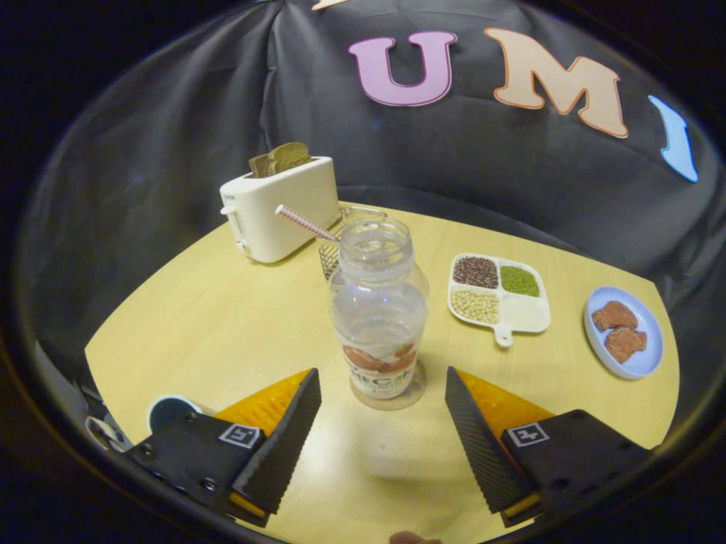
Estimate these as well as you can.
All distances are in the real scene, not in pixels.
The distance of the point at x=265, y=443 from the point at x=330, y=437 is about 19.0 cm.
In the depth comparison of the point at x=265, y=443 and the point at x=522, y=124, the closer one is the point at x=265, y=443.
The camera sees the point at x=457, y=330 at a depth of 28.8 cm.
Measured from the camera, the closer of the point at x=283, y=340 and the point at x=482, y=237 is the point at x=283, y=340.
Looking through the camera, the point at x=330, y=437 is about 20.6 cm away.
